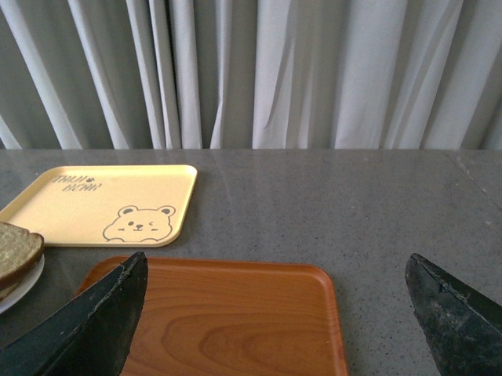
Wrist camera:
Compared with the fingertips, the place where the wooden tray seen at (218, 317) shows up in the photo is lower.
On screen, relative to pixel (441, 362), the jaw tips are higher.
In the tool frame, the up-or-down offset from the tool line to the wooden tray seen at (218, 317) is 9 inches down.
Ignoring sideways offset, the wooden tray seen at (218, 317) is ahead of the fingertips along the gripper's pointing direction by 6 inches.
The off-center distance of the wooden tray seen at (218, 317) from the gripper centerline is 2 inches left.
